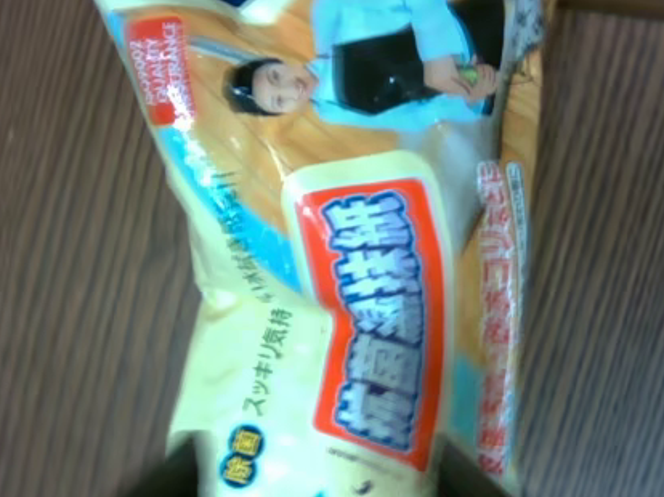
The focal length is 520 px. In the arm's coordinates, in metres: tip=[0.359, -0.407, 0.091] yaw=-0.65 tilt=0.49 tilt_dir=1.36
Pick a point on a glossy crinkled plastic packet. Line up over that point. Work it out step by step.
Glossy crinkled plastic packet: pixel (339, 98)
Spot straight below the gripper: (374, 370)
Offset right in the image ≈ -0.002 m
Offset up in the image ≈ 0.077 m
Image right, in the arm's axes = (cos(yaw), sin(yaw)) = (cos(-0.65), sin(-0.65)) = (0.796, -0.605)
Image up, in the arm's axes = (-sin(yaw), cos(yaw)) = (0.605, 0.796)
Move = offset right × image right + offset up × image up = -0.002 × (0.796, -0.605) + 0.077 × (0.605, 0.796) = (0.045, 0.063) m
New position = tip + move = (0.359, -0.407) + (0.045, 0.063) = (0.404, -0.344) m
Distance to move = √(0.045² + 0.063²) = 0.077 m
Already lined up (within 0.02 m)? 0.077 ≥ 0.02, so no
